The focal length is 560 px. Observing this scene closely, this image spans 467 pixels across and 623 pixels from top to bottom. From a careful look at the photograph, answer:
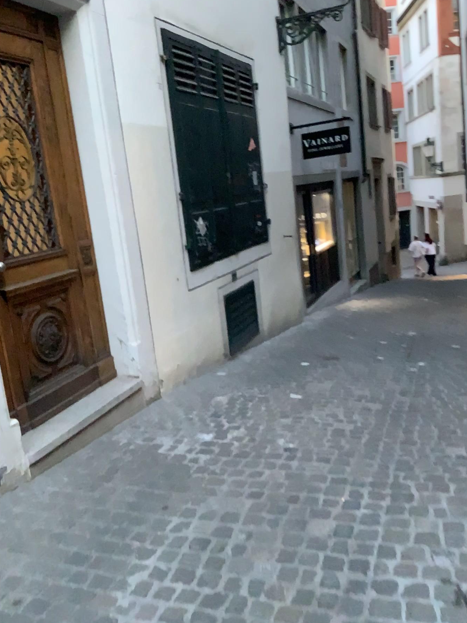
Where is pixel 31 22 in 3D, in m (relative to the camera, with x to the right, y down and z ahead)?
(-1.27, -1.81, 3.44)

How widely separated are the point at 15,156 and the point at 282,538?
2599 mm

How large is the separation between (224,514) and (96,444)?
1261 mm

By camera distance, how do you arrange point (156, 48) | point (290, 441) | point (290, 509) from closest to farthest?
point (290, 509)
point (290, 441)
point (156, 48)

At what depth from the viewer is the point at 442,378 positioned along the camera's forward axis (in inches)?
178

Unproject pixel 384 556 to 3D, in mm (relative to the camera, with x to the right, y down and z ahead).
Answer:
(578, 939, 2178)

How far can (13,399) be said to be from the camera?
3.08m

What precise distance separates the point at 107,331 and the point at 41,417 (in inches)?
33.5

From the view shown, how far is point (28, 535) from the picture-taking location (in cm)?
252

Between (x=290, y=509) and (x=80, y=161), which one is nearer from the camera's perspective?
(x=290, y=509)

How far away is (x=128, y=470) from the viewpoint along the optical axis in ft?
10.3

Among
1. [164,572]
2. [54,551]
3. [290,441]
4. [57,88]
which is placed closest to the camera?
[164,572]

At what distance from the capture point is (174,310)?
4643 mm

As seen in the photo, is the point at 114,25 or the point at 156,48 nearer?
the point at 114,25

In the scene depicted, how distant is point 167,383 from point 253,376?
0.81 metres

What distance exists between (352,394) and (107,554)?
2.42 meters

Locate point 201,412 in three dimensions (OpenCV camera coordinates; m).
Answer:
(-0.23, 0.73, 4.04)

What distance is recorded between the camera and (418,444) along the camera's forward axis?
3.23m

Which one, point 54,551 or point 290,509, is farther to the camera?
point 290,509

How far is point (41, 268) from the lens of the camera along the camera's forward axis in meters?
3.54

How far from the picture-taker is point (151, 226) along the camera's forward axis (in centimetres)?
439

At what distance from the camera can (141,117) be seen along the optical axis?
426 cm

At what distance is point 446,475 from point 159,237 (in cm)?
274
